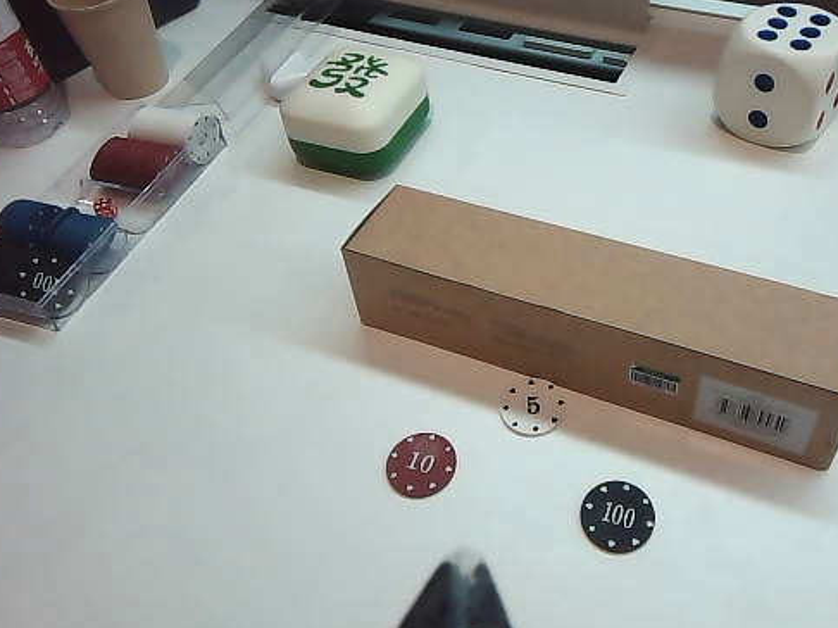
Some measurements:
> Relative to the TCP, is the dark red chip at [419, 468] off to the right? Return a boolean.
False
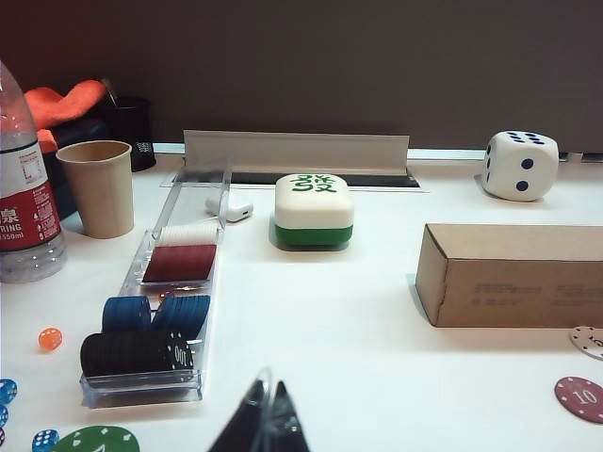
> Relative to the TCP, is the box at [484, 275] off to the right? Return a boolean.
True
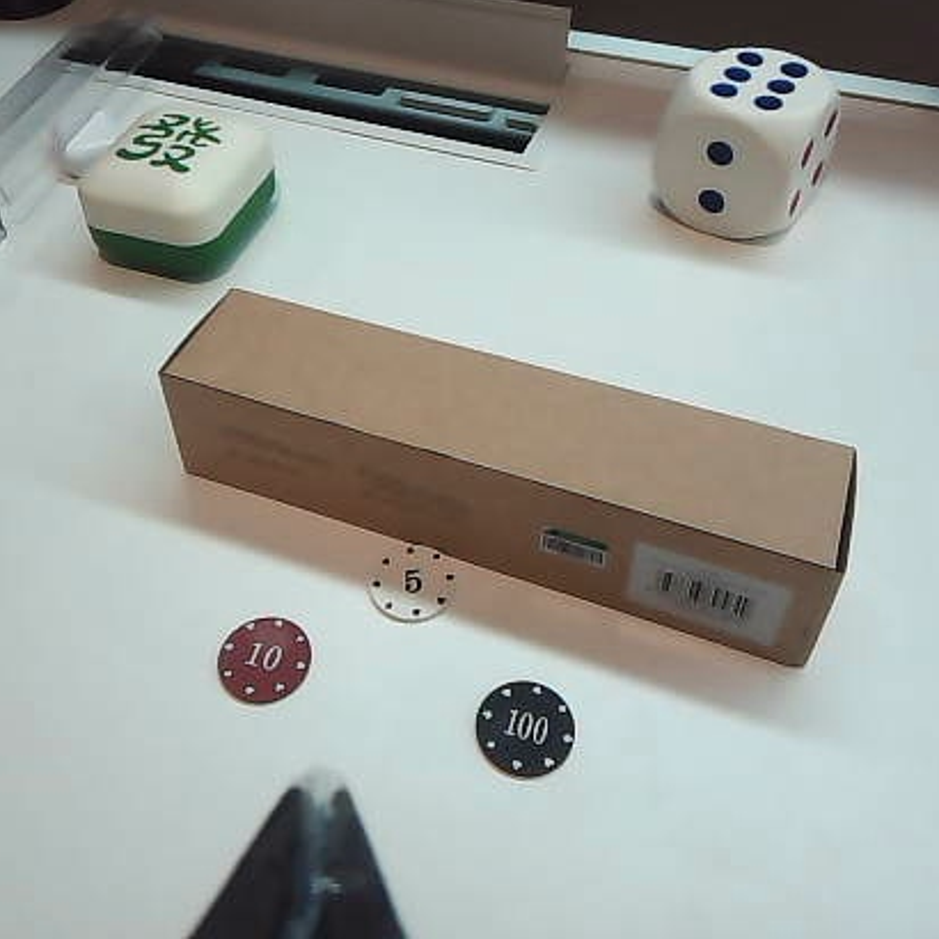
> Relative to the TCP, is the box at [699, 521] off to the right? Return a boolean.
True
